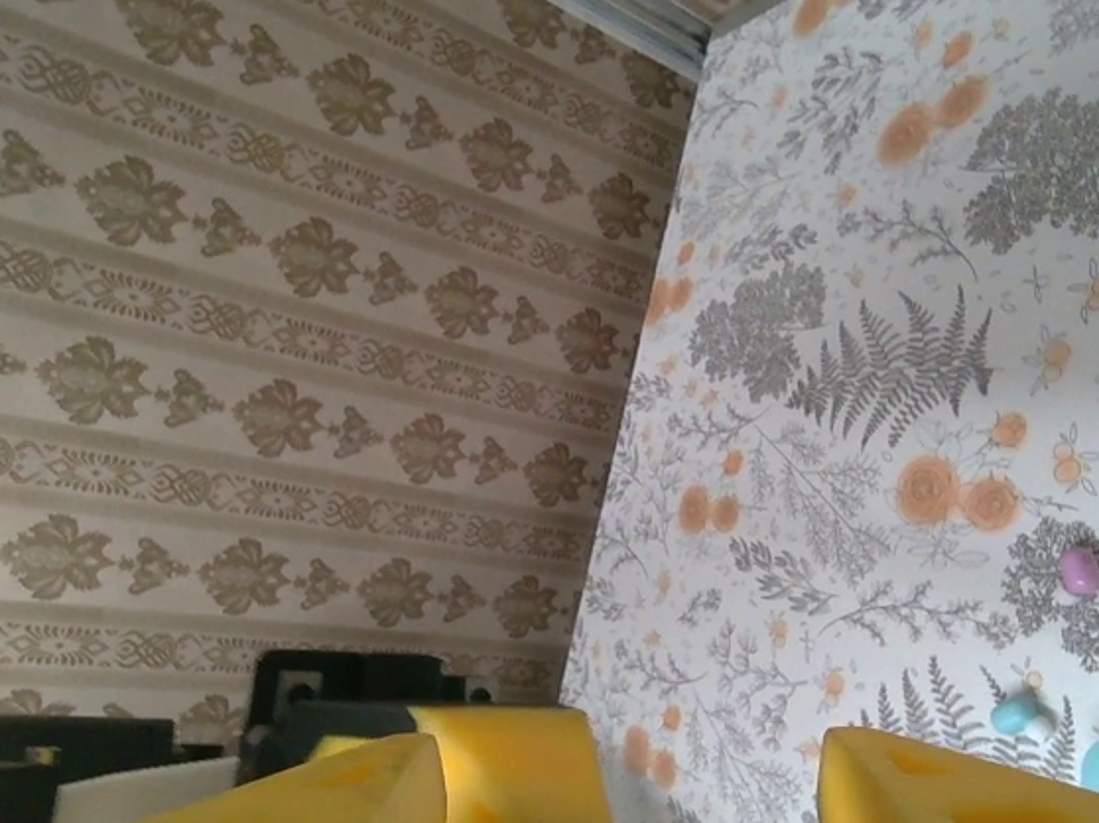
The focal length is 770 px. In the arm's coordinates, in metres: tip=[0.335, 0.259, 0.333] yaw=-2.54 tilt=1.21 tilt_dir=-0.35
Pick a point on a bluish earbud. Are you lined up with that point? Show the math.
Bluish earbud: at (1015, 715)
Where the gripper would land if it went straight down: right of the picture
Offset right in the picture ≈ -0.136 m
Offset up in the picture ≈ 0.037 m
Picture right, in the arm's axes = (cos(yaw), sin(yaw)) = (cos(-2.54), sin(-2.54)) = (-0.824, -0.566)
Picture up, in the arm's axes = (-sin(yaw), cos(yaw)) = (0.566, -0.824)
Move = offset right · picture right + offset up · picture up = -0.136 · (-0.824, -0.566) + 0.037 · (0.566, -0.824) = (0.133, 0.046) m
Goal = tip + move = (0.335, 0.259) + (0.133, 0.046) = (0.468, 0.305) m
Distance to move = √(0.133² + 0.046²) = 0.141 m
Lined up (within 0.02 m)? 0.141 ≥ 0.02, so no
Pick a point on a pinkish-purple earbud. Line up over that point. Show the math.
Pinkish-purple earbud: at (1080, 571)
Where the gripper would land if it went straight down: right of the picture
Offset right in the picture ≈ -0.086 m
Offset up in the picture ≈ 0.093 m
Picture right, in the arm's axes = (cos(yaw), sin(yaw)) = (cos(-2.54), sin(-2.54)) = (-0.824, -0.566)
Picture up, in the arm's axes = (-sin(yaw), cos(yaw)) = (0.566, -0.824)
Move = offset right · picture right + offset up · picture up = -0.086 · (-0.824, -0.566) + 0.093 · (0.566, -0.824) = (0.124, -0.028) m
Goal = tip + move = (0.335, 0.259) + (0.124, -0.028) = (0.459, 0.231) m
Distance to move = √(0.124² + (-0.028)²) = 0.127 m
Lined up before moving (within 0.02 m)? 0.127 ≥ 0.02, so no
